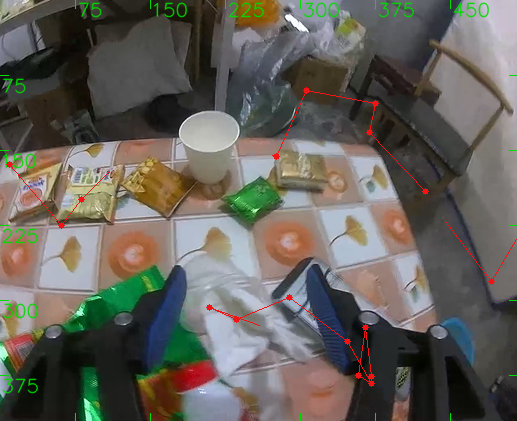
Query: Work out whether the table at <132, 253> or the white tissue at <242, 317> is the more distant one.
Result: The table
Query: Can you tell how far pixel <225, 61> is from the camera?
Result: Around 26.5 inches
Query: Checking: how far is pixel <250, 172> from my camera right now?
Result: Around 14.6 inches
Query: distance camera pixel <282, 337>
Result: Around 9.6 inches
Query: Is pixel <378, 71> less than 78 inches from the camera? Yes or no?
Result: Yes
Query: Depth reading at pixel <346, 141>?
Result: Around 48.3 inches
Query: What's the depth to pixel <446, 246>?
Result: Around 38.3 inches
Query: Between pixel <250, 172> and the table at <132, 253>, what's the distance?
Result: Around 8.0 inches
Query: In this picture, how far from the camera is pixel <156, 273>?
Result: Around 8.6 inches
